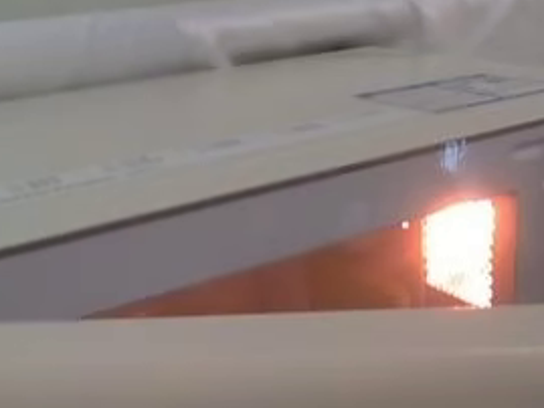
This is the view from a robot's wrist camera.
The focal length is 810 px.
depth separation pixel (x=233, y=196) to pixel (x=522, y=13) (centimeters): 43
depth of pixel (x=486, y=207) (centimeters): 34
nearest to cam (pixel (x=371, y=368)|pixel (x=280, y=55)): pixel (x=371, y=368)
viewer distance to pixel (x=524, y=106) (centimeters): 36
